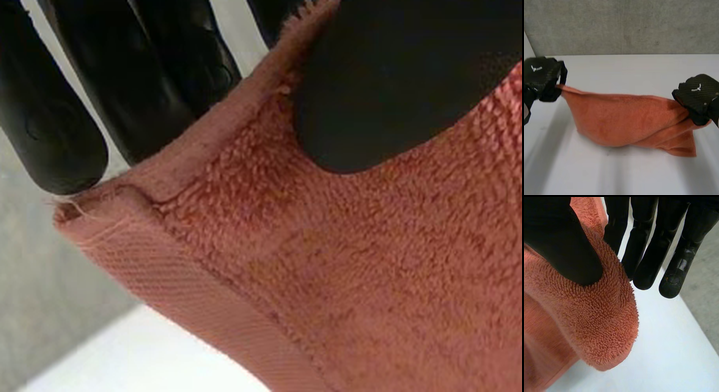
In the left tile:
Depth to the spot at pixel column 46, row 331, please.
A. 1.244 metres B. 0.700 metres C. 0.394 metres D. 0.222 metres
-> B
Depth reading at the spot at pixel column 1, row 243?
A. 0.670 metres B. 0.949 metres
-> A
how far away is the spot at pixel column 7, row 290 from the camera in this shot
A. 1.224 metres B. 0.678 metres
-> B
